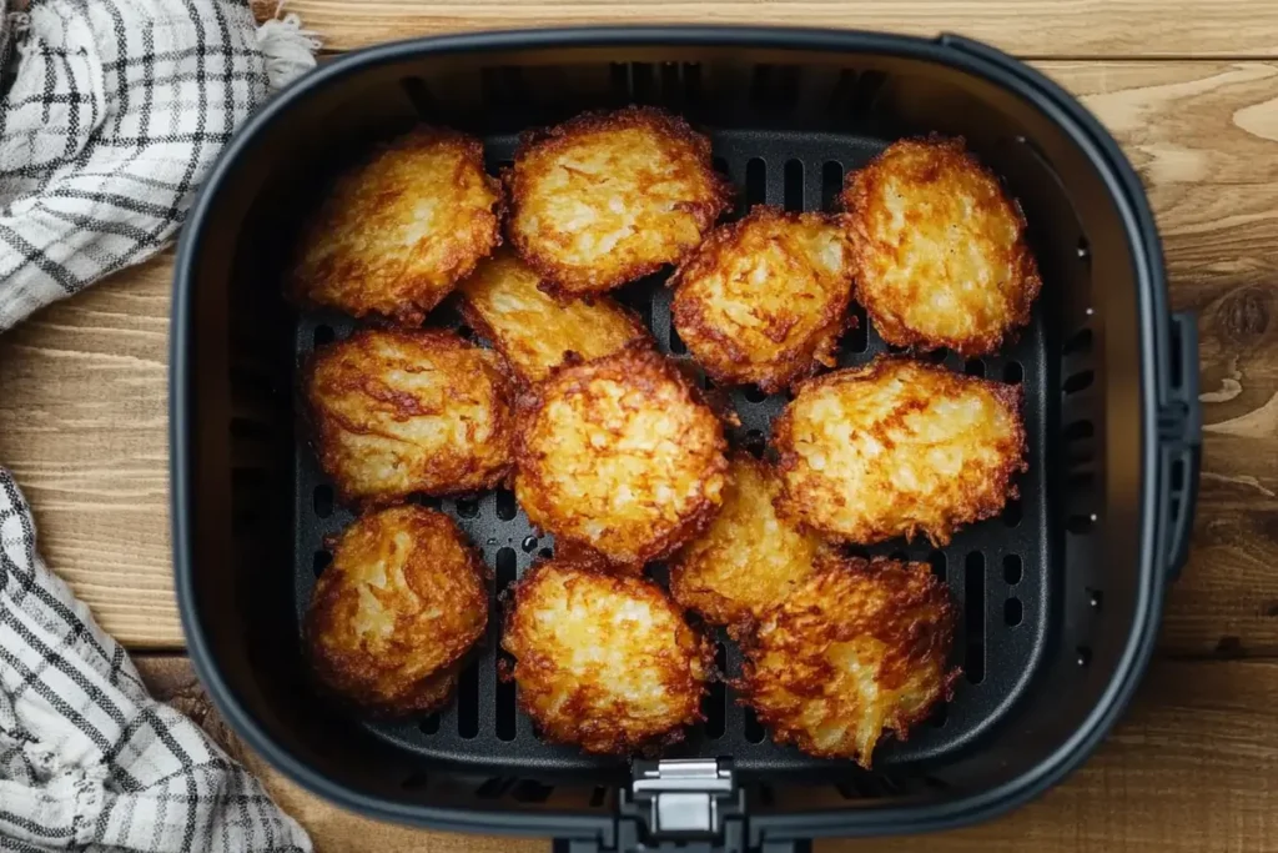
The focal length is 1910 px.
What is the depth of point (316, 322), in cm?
65.3
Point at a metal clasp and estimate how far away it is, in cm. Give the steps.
Location: (684, 794)
Edge pixels: (632, 791), (735, 799)
Size in the image = sqrt((735 - 632)^2 + (799 - 791)^2) = 103 px
True size ≈ 3.0 cm
Depth = focal length * true size / size in the image = 1910 * 3.0 / 103 = 55.6 cm
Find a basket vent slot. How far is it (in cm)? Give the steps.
Location: (974, 617)
Edge pixels: (974, 551), (975, 683)
Size in the image = sqrt((975 - 974)^2 + (683 - 551)^2) = 132 px
True size ≈ 4.5 cm
Depth = focal length * true size / size in the image = 1910 * 4.5 / 132 = 65.1 cm
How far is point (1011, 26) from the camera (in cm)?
65.4
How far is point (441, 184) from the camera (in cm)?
63.0
